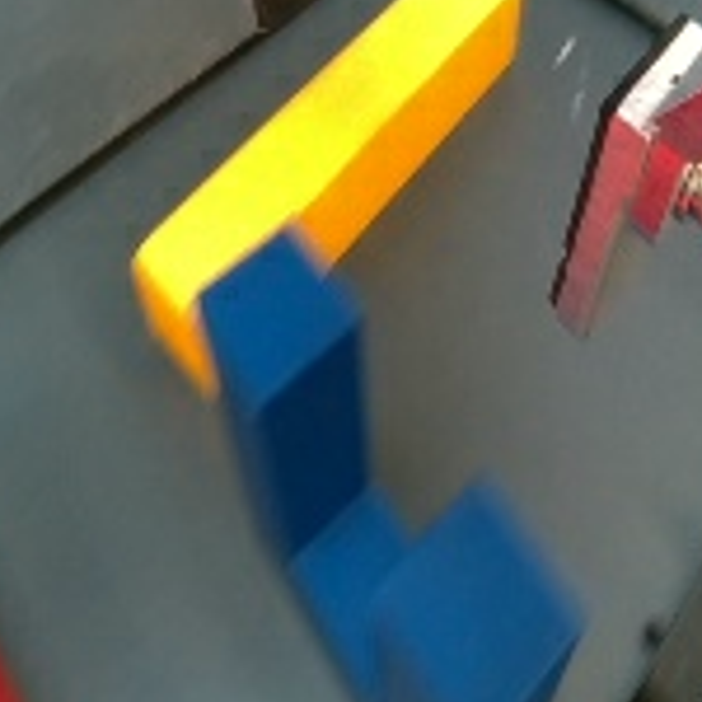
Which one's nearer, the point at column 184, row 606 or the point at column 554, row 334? point at column 184, row 606
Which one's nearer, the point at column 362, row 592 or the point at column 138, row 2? point at column 362, row 592
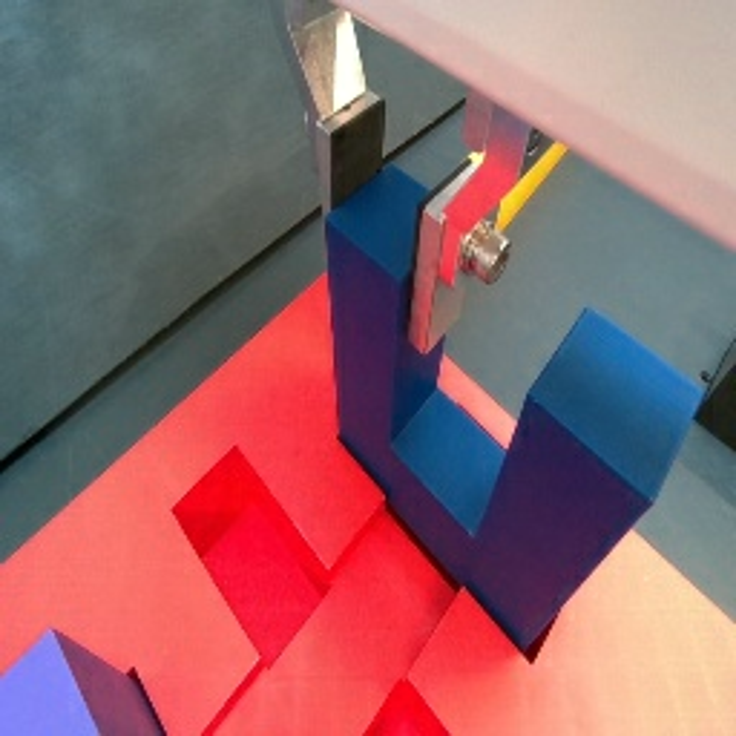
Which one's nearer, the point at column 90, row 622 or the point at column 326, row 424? point at column 90, row 622
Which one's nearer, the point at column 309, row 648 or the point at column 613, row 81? point at column 613, row 81
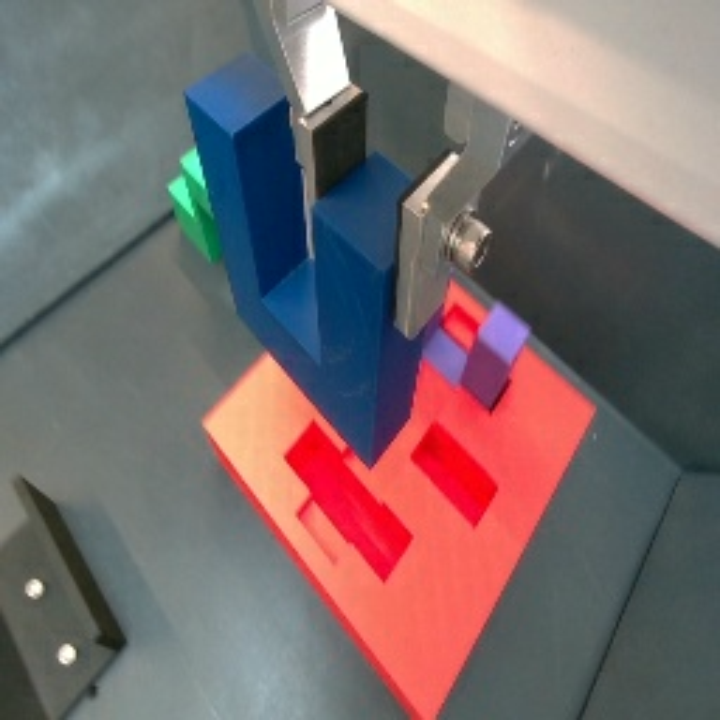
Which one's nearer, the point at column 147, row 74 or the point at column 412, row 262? point at column 412, row 262
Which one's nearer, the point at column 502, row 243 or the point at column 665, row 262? point at column 665, row 262
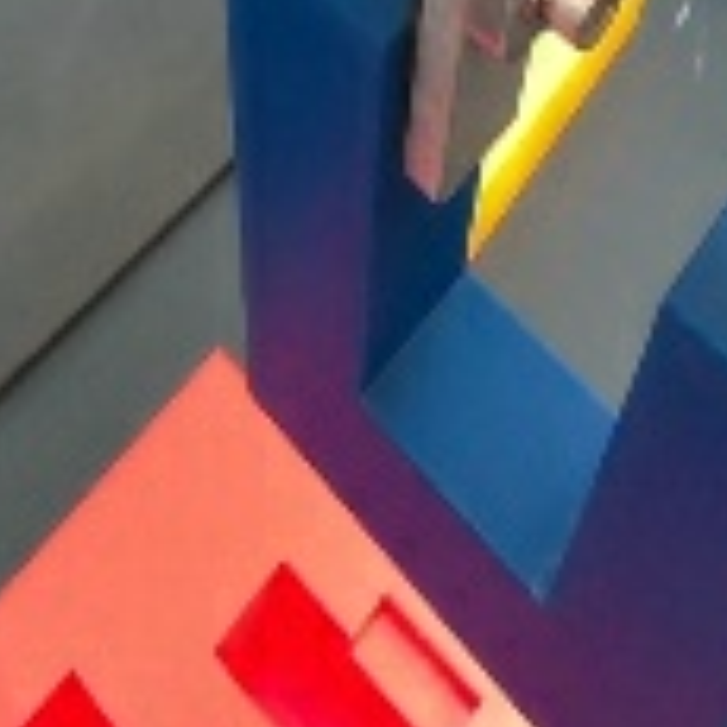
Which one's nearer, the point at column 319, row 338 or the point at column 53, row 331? point at column 319, row 338
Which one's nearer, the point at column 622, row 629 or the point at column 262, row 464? point at column 622, row 629
